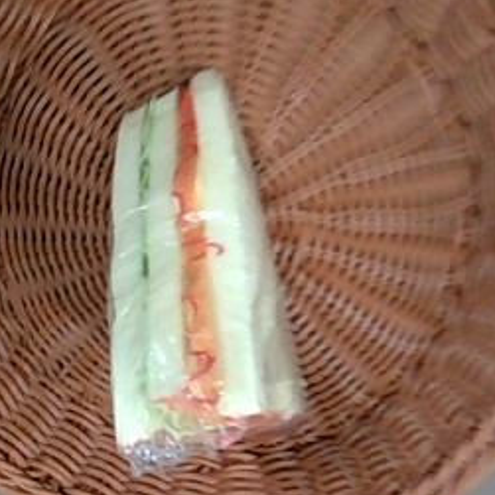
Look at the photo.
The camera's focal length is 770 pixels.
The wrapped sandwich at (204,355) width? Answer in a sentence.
My estimate is 2.3in.
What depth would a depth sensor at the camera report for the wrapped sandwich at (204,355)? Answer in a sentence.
Its depth is about 9.8in.
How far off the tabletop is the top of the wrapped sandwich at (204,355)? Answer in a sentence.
Its top is 4.9in up.
